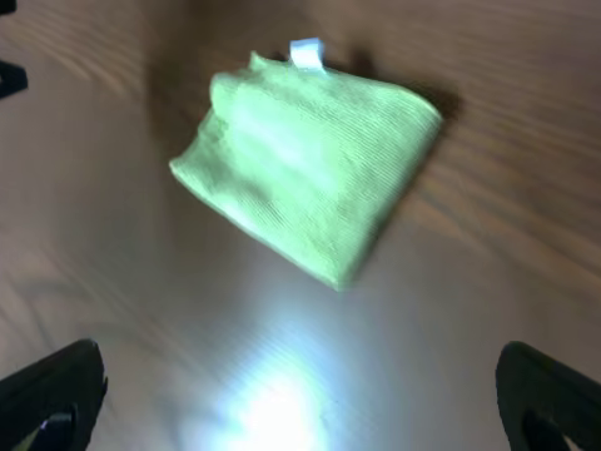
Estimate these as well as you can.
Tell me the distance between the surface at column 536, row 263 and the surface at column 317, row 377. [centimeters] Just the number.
16.0
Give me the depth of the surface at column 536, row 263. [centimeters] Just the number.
24.7
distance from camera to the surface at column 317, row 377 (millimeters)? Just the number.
285
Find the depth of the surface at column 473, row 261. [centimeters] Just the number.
26.0
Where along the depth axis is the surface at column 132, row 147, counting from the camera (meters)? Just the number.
0.374
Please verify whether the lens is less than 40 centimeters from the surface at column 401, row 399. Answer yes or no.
Yes
